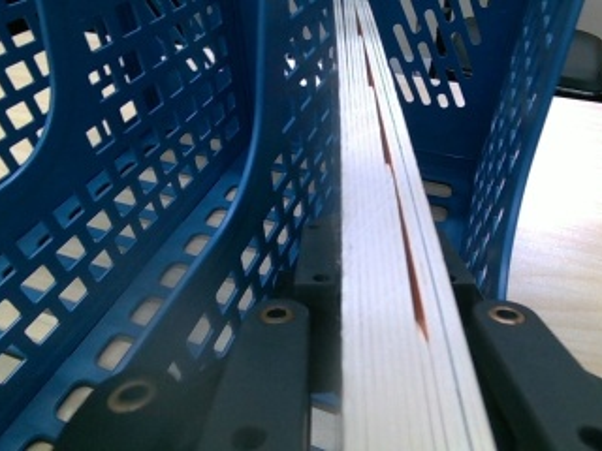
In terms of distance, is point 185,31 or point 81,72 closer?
point 81,72

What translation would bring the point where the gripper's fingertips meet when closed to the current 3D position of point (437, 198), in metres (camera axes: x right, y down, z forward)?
(0.073, -0.024, 0.153)

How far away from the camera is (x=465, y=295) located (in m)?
0.079

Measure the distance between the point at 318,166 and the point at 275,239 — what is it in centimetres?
5.6

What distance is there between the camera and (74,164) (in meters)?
0.175

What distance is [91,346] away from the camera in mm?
202

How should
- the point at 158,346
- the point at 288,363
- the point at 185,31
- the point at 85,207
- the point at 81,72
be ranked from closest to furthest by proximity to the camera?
the point at 288,363
the point at 158,346
the point at 81,72
the point at 85,207
the point at 185,31

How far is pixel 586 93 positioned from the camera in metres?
0.983

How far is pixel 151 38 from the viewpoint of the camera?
0.197m

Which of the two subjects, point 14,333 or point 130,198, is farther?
point 130,198

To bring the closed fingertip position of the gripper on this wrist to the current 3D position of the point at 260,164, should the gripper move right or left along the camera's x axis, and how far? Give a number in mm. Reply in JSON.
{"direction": "left", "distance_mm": 32}

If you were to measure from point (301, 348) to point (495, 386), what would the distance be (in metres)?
0.031

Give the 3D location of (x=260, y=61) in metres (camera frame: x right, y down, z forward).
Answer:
(-0.013, -0.053, 0.132)

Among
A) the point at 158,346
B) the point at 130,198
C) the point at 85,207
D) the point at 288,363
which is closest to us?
the point at 288,363

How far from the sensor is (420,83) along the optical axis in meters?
0.258

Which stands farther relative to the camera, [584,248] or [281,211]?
[584,248]

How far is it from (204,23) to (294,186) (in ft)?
0.392

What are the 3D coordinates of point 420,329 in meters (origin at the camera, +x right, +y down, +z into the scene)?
(0.018, 0.016, 0.061)

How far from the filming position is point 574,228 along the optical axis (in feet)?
0.806

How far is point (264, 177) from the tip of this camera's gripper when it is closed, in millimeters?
56

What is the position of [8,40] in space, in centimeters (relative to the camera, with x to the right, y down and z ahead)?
(-15.1, -9.6, 22.3)

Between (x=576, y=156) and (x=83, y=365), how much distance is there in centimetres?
35.0

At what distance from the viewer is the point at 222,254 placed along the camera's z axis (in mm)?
135

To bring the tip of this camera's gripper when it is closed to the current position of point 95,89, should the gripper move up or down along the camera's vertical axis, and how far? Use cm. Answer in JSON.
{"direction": "up", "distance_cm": 6.3}

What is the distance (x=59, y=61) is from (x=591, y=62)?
130.7 centimetres

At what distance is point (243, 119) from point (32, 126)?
126mm

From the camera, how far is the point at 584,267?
0.731ft
